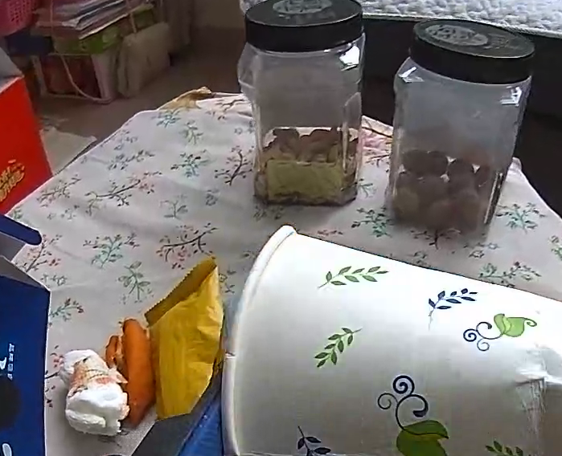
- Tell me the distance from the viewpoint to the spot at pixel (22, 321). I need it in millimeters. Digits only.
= 172
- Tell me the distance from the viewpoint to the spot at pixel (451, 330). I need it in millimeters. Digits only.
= 94
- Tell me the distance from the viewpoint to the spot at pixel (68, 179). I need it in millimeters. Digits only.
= 513
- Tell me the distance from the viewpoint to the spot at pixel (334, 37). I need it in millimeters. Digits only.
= 338
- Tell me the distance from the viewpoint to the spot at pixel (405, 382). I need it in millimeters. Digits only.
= 91
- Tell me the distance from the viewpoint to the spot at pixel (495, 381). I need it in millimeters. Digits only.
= 85
